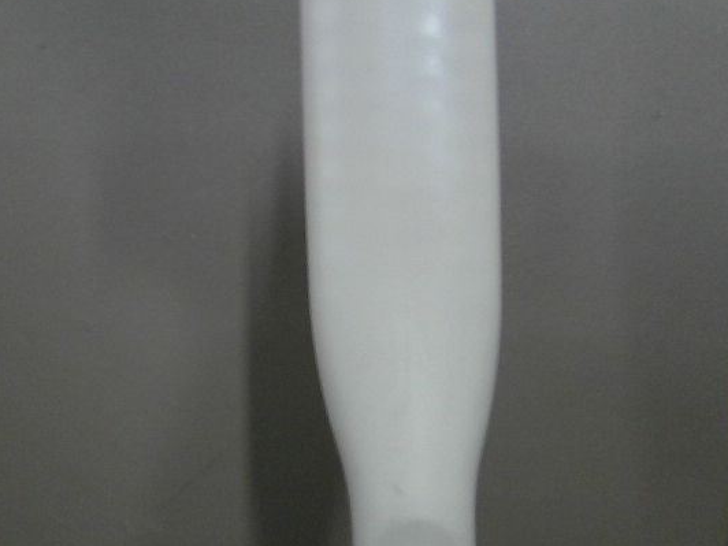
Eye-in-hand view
In this picture, how far from the camera is point x=263, y=470 (centimetres)? Roughly is fine. Format: JSON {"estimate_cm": 29}
For the log: distance between point x=687, y=497 and point x=184, y=411 (centimetres)? Roughly is fine. Format: JSON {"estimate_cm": 23}
How long would a straight line from point x=460, y=255 to point x=663, y=182 be (centimetres)? Roughly is fine. Format: JSON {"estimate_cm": 20}
